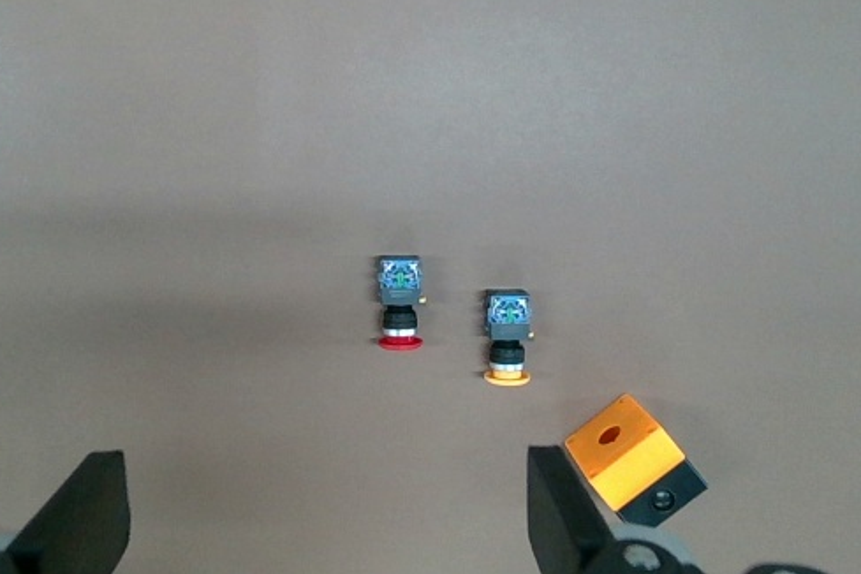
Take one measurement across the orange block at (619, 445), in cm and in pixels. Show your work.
Actual span ≈ 7.5 cm
Endpoints: (596, 415), (650, 485)
Apparent span = √((650 − 596)² + (485 − 415)²) = 88 px
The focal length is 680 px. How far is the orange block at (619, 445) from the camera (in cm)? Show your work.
Distance from the camera = focal length × actual span / apparent span = 680 × 7.5 / 88 = 58.0 cm
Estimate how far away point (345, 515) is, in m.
0.612
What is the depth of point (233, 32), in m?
0.568
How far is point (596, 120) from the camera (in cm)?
57.5
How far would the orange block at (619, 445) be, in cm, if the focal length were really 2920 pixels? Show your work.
Distance from the camera = focal length × actual span / apparent span = 2920 × 7.5 / 88 = 248.9 cm
